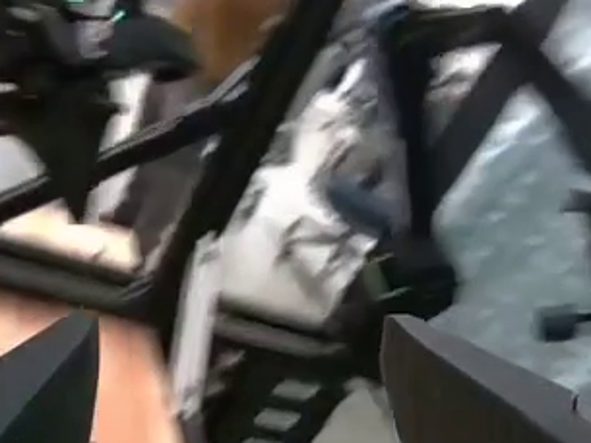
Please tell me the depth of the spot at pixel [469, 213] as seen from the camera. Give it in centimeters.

roughly 248.1 cm

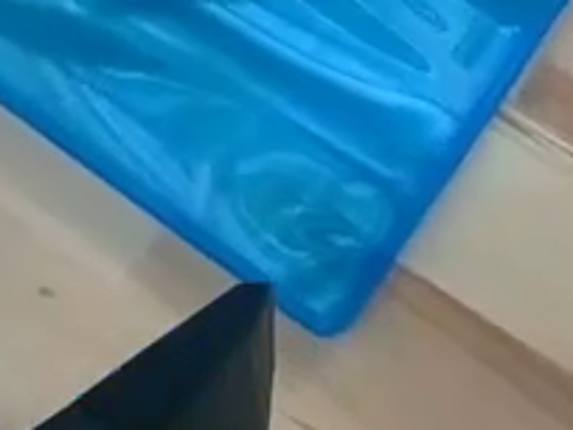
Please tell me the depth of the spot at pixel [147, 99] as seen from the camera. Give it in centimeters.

roughly 22.0 cm

